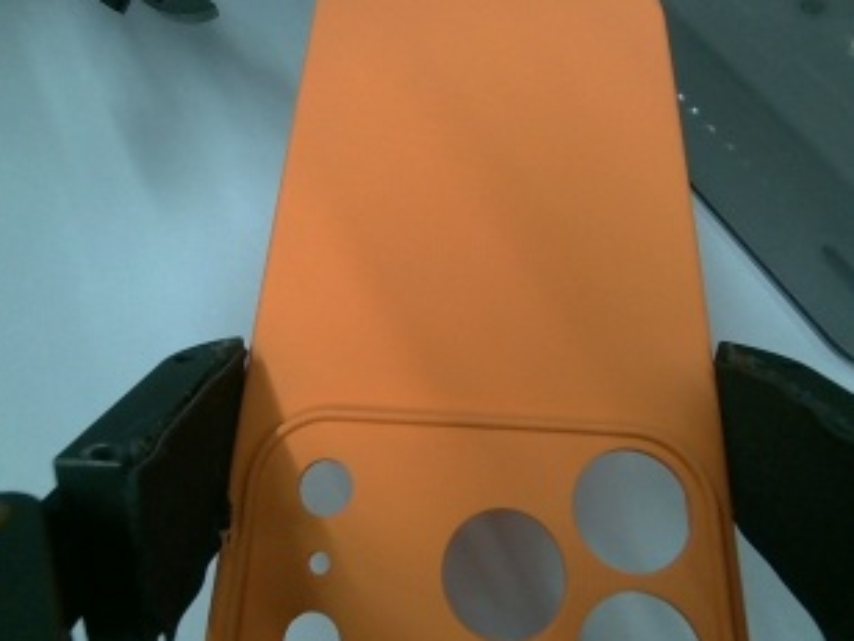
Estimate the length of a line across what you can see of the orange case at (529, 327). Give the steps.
Physical size: about 6.3 cm
Opposite edges: (256, 327), (705, 327)
Size in pixels = 705 - 256 = 449 px
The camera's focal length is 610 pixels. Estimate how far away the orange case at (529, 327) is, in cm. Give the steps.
Distance from the camera = focal length * physical size / size in pixels = 610 * 6.3 / 449 = 8.6 cm
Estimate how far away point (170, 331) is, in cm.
16.2
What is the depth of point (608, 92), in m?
0.099
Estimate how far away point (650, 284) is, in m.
0.087
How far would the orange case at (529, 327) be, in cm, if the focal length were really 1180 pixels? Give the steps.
Distance from the camera = focal length * physical size / size in pixels = 1180 * 6.3 / 449 = 16.6 cm
